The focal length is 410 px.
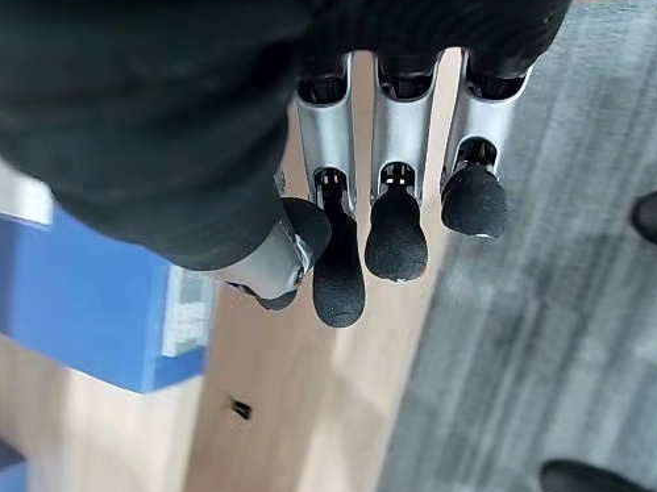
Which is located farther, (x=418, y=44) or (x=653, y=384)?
(x=653, y=384)

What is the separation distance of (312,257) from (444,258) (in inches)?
21.41

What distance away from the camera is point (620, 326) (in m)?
0.53

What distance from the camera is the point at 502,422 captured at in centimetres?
59.1

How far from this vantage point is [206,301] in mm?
195

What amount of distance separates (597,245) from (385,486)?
48.7cm

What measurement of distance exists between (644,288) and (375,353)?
0.35m

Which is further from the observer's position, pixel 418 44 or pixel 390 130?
pixel 390 130

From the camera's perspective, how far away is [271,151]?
0.221ft

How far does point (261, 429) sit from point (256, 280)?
0.68m

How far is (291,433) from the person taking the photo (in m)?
0.67

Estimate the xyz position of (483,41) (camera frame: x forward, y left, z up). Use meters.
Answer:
(0.080, -0.029, 0.038)

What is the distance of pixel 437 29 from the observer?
0.241 feet

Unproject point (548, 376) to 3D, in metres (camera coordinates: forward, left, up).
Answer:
(0.564, -0.299, -0.179)

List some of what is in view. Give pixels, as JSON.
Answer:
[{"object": "folder", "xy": [74, 286]}]

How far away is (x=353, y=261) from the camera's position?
5.18 inches

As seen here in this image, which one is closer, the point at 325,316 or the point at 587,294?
the point at 325,316

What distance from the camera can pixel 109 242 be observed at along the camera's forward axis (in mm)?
177
